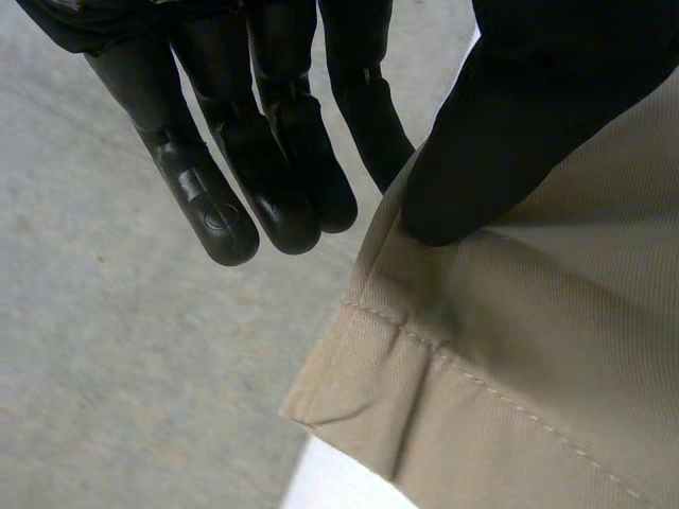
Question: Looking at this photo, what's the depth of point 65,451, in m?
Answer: Point 65,451 sits about 0.451 m away.

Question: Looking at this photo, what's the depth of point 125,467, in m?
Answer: Point 125,467 sits about 0.469 m away.

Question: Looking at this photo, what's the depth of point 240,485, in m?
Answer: Point 240,485 sits about 0.506 m away.

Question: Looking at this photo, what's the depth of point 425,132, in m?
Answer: Point 425,132 sits about 0.628 m away.

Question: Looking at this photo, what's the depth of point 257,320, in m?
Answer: Point 257,320 sits about 0.528 m away.

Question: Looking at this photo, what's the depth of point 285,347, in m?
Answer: Point 285,347 sits about 0.536 m away.

